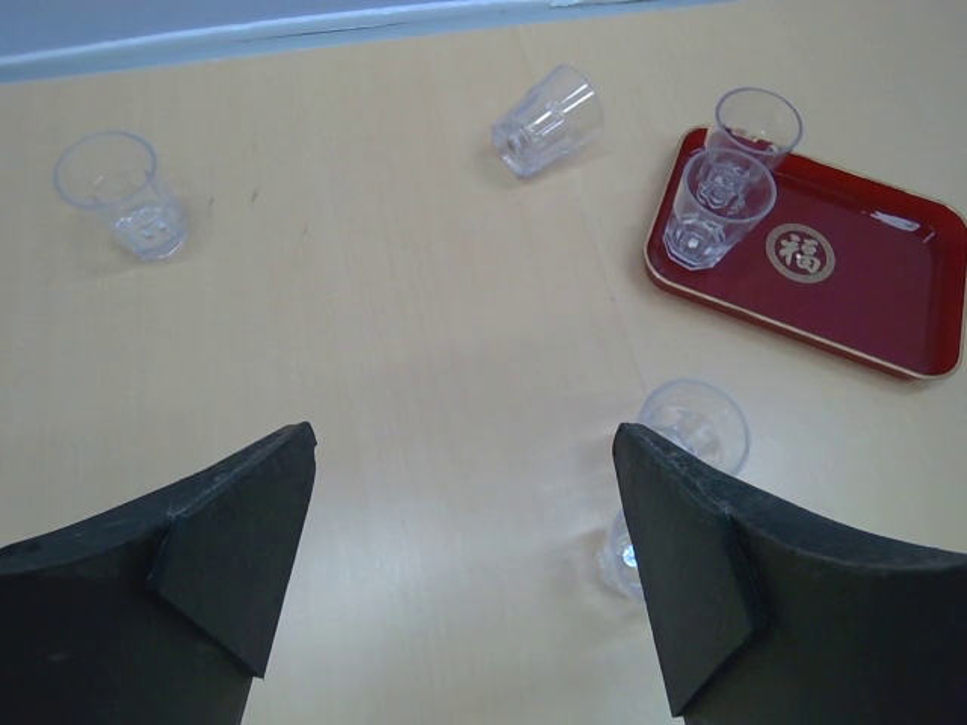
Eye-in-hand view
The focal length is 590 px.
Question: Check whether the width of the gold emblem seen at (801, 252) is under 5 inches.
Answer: Yes

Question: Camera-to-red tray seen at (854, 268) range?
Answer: 18.3 inches

